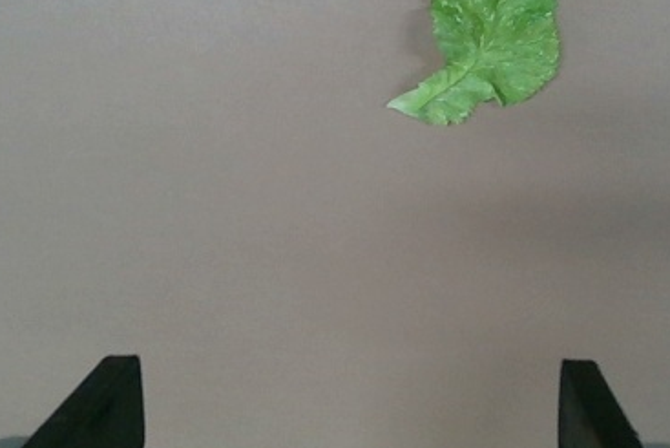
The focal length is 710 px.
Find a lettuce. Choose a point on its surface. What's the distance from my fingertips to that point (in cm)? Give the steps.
Where the fingertips would meet: at (350, 400), depth ≈ 16.4 cm
Lettuce: at (492, 6), depth ≈ 60.3 cm
Ahead = object depth − fingertip depth = 60.3 − 16.4 = 43.9 cm
Right of the fingertips ≈ 9.3 cm
Down from the fingertips ≈ -16.9 cm
Distance = √(ahead² + right² + down²) = √(43.9² + 9.3² + (-16.9)²) = 48.0 cm
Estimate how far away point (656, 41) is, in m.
0.616
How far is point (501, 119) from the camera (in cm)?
62.9
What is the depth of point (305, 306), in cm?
65.9
